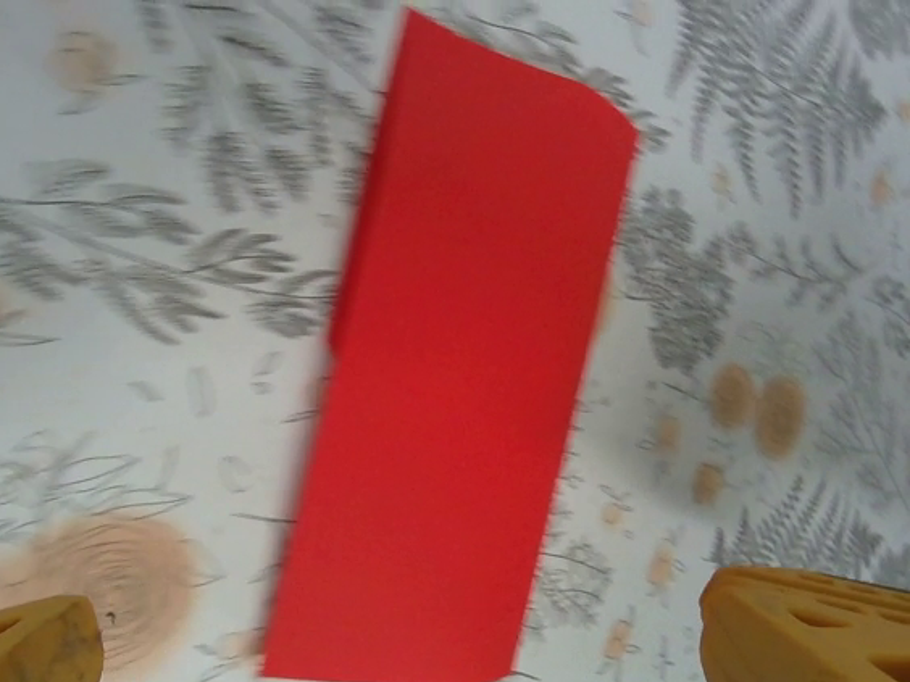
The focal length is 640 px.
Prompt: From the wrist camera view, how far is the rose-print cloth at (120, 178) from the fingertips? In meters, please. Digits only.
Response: 0.123

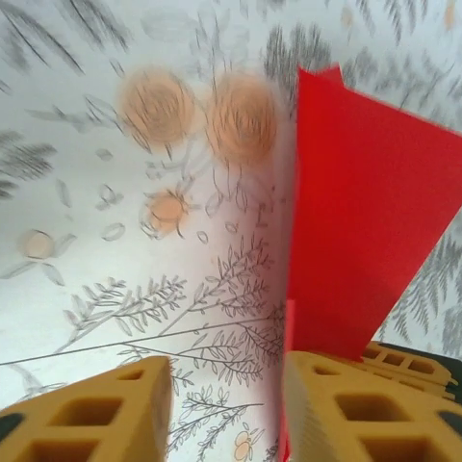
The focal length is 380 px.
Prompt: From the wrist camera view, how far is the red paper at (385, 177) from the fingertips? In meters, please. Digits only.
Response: 0.092

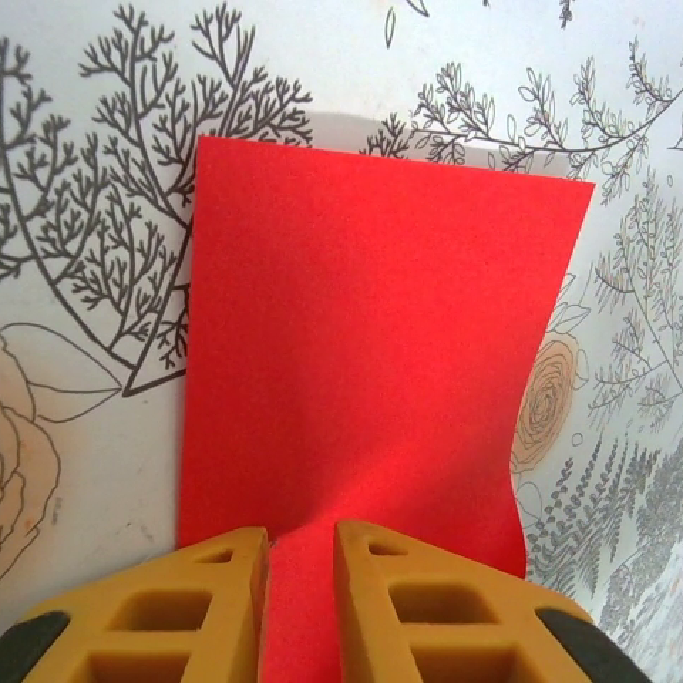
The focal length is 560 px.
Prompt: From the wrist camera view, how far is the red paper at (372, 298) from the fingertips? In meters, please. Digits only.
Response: 0.044

